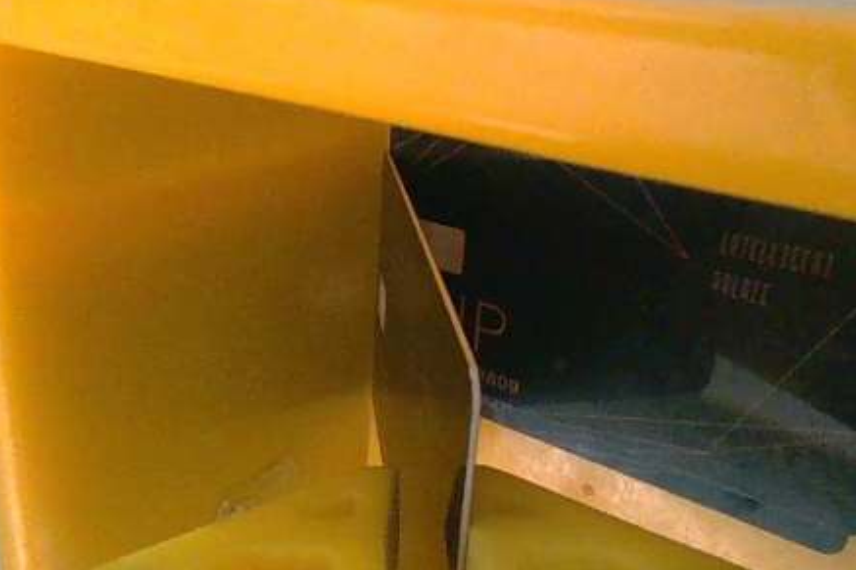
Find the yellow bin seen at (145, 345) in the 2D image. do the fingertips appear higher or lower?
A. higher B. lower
B.
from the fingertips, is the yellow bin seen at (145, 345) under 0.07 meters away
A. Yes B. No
A.
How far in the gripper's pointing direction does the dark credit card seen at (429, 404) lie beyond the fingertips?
11 millimeters
